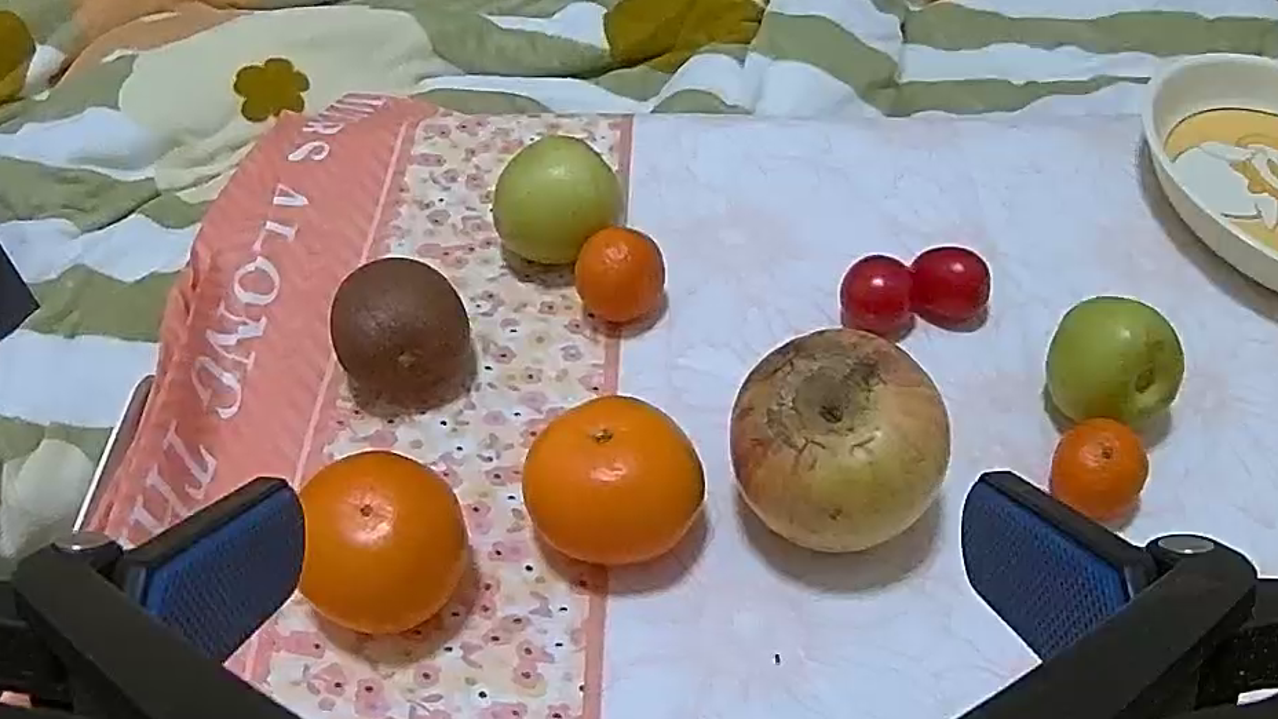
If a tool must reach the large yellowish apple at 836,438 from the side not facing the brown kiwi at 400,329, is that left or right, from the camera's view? Right
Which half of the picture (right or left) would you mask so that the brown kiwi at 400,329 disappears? Left
